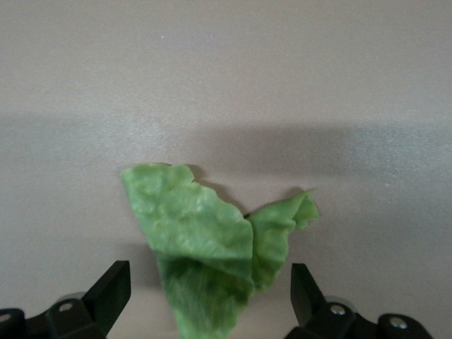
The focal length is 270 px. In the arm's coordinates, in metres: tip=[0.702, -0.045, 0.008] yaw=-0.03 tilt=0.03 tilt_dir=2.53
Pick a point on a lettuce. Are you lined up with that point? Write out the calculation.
Lettuce: at (217, 256)
Spot straight below the gripper: (211, 276)
Offset right in the picture ≈ 0.005 m
Offset up in the picture ≈ 0.014 m
Picture right, in the arm's axes = (cos(yaw), sin(yaw)) = (cos(-0.03), sin(-0.03)) = (1.000, -0.030)
Picture up, in the arm's axes = (-sin(yaw), cos(yaw)) = (0.030, 1.000)
Move = offset right × picture right + offset up × picture up = 0.005 × (1.000, -0.030) + 0.014 × (0.030, 1.000) = (0.005, 0.014) m
New position = tip + move = (0.702, -0.045) + (0.005, 0.014) = (0.707, -0.031) m
Distance to move = √(0.005² + 0.014²) = 0.015 m
Lined up (within 0.02 m)? 0.015 < 0.02, so yes
